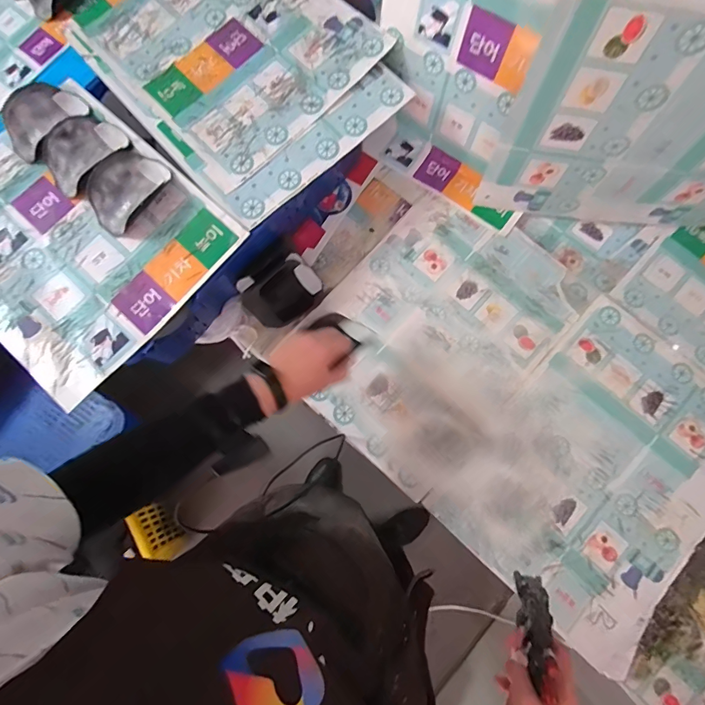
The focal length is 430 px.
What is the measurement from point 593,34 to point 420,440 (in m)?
0.646

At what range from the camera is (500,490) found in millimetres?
767

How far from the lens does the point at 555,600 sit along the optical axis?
2.406 ft

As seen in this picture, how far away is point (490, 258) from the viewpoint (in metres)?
0.846

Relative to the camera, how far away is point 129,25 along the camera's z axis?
0.776m

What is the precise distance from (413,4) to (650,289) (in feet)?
2.199

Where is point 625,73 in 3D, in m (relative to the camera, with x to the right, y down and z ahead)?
(0.372, -0.381, 0.583)

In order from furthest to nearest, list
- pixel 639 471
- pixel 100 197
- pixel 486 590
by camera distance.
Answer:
pixel 486 590, pixel 639 471, pixel 100 197

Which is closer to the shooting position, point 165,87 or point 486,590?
point 165,87

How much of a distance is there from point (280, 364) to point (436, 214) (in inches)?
19.56

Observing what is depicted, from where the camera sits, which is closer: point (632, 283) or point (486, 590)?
point (632, 283)

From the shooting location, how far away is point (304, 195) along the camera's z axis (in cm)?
78.2

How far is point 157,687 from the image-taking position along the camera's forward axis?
274 millimetres

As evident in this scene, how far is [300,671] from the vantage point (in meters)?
0.302

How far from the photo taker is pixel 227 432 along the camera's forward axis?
543mm

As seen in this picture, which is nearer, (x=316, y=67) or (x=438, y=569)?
(x=316, y=67)

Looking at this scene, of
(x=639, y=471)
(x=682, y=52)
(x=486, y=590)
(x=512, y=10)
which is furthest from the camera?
(x=486, y=590)

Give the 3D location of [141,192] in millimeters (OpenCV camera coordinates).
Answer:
(-343, -260, 694)

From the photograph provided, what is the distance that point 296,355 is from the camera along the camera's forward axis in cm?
57.9

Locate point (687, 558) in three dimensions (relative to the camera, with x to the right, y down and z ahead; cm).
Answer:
(57.8, 35.5, 73.6)

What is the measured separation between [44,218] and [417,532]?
1.325 meters

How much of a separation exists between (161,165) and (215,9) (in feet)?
1.093

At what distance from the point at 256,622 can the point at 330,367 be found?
0.333 meters
